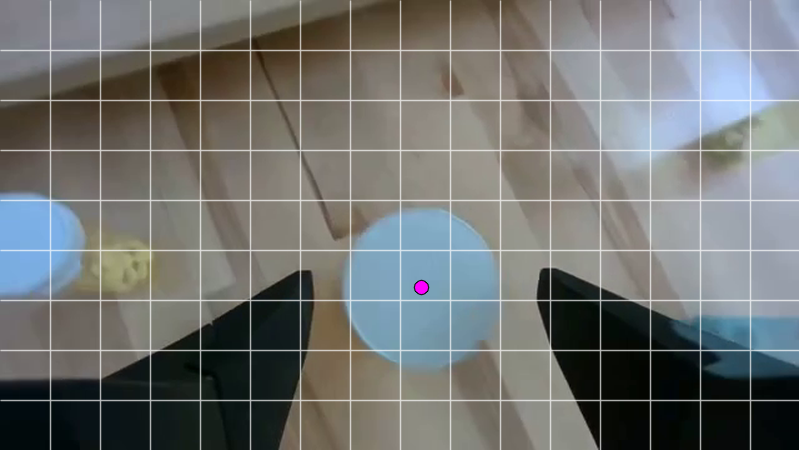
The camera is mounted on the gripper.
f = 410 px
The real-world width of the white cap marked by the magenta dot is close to 45 mm.
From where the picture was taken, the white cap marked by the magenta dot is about 114 mm away.
